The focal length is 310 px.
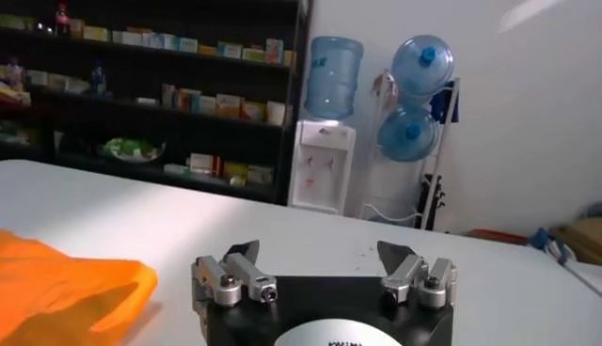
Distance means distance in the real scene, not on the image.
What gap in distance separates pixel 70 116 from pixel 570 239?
3200mm

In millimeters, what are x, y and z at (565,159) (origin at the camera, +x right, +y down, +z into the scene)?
(1506, -86, 1759)

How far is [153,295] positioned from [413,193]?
5.843 ft

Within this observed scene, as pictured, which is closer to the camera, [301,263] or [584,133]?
[301,263]

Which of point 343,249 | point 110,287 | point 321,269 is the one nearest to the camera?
point 110,287

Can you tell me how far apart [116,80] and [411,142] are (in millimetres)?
1881

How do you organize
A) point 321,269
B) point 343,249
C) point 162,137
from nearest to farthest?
point 321,269
point 343,249
point 162,137

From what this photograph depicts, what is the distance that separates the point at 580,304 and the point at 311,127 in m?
1.21

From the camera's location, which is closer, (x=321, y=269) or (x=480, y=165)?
(x=321, y=269)

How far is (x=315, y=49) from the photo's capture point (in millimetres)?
1522

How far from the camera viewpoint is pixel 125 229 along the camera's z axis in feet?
1.60

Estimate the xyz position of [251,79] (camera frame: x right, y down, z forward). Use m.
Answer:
(-0.322, -0.576, 1.870)

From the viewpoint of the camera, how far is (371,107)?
5.801ft

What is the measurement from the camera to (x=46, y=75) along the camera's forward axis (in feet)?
6.50

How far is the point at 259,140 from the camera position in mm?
1932

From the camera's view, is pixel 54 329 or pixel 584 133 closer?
pixel 54 329

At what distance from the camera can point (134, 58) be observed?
76.54 inches

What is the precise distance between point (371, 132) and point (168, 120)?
128.3 centimetres

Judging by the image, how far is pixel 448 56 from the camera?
1.35 metres

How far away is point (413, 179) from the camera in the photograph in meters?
1.90

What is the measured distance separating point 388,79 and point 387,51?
339 mm

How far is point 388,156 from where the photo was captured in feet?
5.13

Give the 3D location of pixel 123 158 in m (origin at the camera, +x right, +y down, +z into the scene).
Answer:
(-1.062, -0.094, 1.799)
